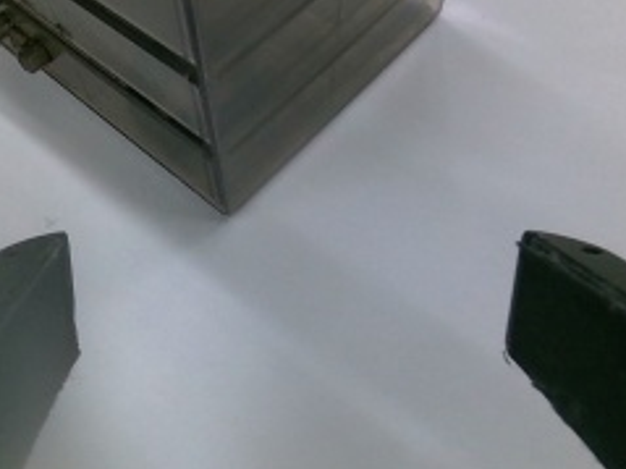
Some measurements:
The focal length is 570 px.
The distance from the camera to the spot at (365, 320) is 19 cm.
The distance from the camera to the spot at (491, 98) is 23 cm.
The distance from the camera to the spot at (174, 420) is 17 cm.
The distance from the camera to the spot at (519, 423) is 18 cm.
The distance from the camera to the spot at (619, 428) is 8 cm.
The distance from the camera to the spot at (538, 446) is 17 cm.
